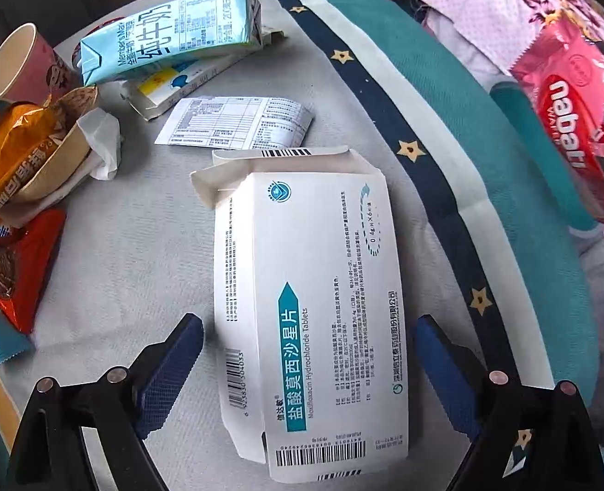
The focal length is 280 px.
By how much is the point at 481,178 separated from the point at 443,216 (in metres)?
0.041

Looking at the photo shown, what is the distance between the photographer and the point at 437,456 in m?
0.099

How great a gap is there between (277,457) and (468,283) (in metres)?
0.120

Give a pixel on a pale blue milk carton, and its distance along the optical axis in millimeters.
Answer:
(171, 39), 115 millimeters

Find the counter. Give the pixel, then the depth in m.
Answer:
[130,229], 0.133 m

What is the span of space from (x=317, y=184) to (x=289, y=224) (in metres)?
0.021

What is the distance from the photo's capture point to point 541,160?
32.3 centimetres

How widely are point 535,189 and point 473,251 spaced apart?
0.260ft

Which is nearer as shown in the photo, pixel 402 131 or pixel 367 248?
pixel 367 248

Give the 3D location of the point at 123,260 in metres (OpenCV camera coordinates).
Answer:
(-0.095, 0.008, 0.128)

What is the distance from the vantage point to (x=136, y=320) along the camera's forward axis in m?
0.119

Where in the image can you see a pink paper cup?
(20, 68)

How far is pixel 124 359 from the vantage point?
11.3 centimetres

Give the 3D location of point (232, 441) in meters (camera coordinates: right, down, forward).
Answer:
(-0.032, 0.089, 0.103)

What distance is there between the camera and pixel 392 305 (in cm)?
10.8

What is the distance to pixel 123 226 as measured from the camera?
13.4 cm

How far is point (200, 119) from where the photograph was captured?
14.2 centimetres

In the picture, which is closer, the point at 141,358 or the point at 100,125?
the point at 141,358

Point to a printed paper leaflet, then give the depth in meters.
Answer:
(235, 122), 0.138 meters

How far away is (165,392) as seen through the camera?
0.248 ft

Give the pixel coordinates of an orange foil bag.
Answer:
(5, 169)
